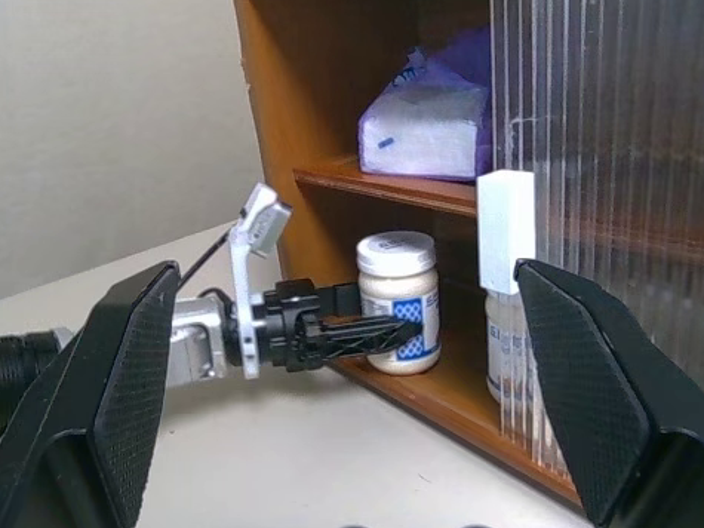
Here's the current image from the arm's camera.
The estimated depth of the surface at x=396, y=392 from the camera is 39 cm.
Between the surface at x=581, y=98 and the surface at x=317, y=413, the one closer to the camera is the surface at x=581, y=98.
The surface at x=332, y=117 has a depth from the camera of 42 cm.
As the crow flies, the surface at x=581, y=98 to the surface at x=317, y=413 is 26 cm.
